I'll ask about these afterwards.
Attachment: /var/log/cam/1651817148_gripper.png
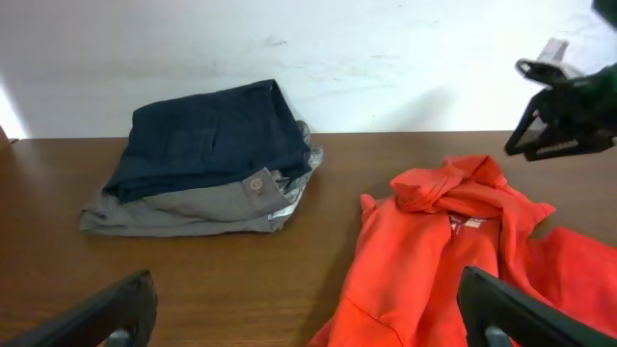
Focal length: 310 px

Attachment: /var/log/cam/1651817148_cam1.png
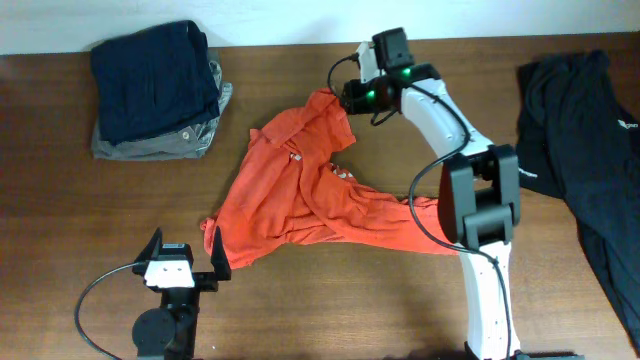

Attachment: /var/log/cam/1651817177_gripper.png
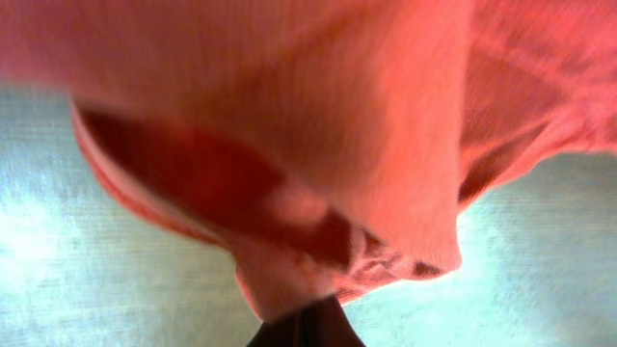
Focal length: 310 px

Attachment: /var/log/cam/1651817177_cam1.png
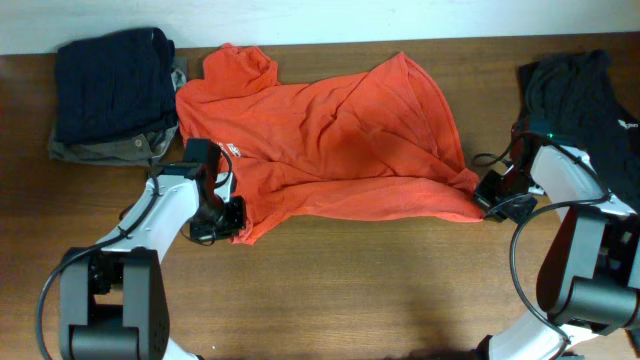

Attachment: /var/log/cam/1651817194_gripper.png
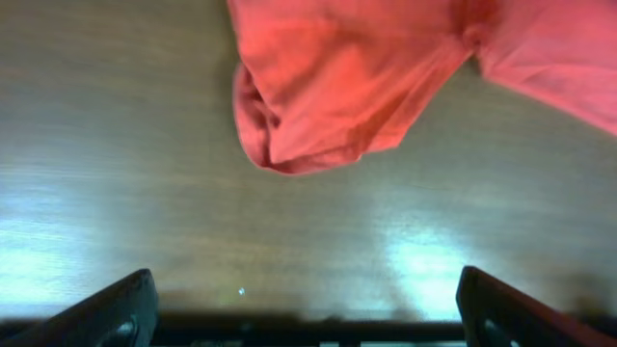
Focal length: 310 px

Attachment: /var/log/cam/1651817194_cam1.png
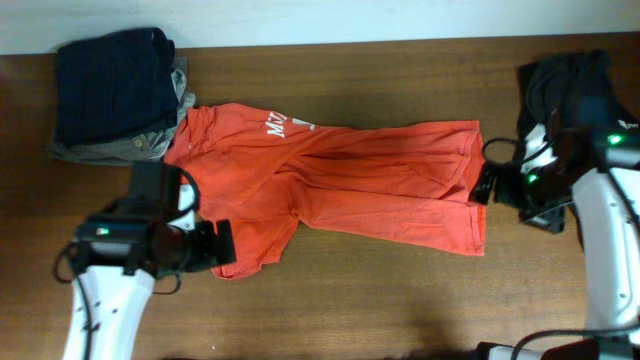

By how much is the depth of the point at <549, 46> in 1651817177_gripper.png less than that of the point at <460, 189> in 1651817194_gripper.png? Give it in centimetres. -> 20.6
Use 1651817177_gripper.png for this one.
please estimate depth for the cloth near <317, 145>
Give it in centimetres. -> 9.5
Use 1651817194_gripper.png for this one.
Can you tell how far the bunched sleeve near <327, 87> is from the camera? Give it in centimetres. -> 24.7
